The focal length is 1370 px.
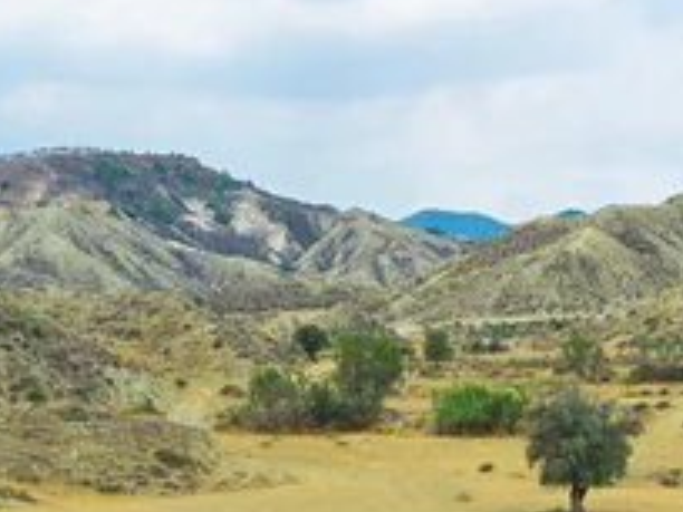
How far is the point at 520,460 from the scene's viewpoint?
223 feet

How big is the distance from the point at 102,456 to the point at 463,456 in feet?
60.5

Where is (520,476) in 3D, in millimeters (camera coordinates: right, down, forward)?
(8042, 9934, 61513)

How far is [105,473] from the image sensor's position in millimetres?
59644

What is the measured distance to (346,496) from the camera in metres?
56.3

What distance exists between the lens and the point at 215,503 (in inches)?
2160

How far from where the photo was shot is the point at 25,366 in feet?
262

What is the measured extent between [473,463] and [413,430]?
1274 cm

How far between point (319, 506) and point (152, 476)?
9550 millimetres

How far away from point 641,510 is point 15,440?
2734 cm

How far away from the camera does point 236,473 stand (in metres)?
63.0

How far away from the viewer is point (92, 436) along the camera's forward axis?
2498 inches

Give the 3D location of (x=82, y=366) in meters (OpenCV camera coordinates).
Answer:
(-14.71, 6.38, 84.04)

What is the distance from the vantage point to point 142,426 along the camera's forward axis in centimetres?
6546

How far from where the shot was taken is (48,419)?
219 ft

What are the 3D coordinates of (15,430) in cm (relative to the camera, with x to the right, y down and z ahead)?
(-1408, 765, 6443)
